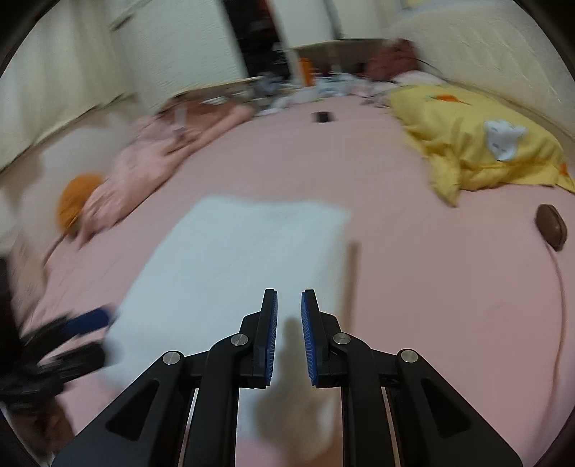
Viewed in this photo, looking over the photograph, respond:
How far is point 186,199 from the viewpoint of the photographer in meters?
0.512

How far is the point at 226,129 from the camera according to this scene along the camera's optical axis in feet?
3.362

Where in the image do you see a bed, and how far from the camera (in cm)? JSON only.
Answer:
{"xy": [413, 287], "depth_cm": 18.8}

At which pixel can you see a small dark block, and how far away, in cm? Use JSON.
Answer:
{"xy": [322, 117], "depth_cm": 70.7}

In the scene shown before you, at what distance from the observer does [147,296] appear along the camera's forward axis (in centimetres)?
19.2

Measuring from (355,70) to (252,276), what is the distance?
175.9 centimetres

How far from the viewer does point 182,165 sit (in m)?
0.813

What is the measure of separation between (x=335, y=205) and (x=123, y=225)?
2.030 feet

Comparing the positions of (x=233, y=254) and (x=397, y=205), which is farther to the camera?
(x=397, y=205)

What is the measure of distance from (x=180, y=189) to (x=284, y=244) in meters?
0.525

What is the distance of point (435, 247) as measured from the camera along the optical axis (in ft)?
0.695

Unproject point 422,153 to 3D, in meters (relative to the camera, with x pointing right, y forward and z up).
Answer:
(0.278, 0.367, 0.180)

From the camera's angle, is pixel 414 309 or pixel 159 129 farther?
pixel 159 129

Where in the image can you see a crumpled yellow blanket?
(478, 144)

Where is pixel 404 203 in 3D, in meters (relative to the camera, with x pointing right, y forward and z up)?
(0.169, 0.281, 0.054)

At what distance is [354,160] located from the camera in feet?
1.369

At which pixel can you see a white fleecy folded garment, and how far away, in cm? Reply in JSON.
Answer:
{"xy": [244, 259], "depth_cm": 19.7}

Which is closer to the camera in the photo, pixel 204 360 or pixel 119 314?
pixel 204 360

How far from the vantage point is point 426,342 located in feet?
0.478

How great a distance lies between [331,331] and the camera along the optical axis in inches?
3.19

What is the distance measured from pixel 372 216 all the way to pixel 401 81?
79.0cm
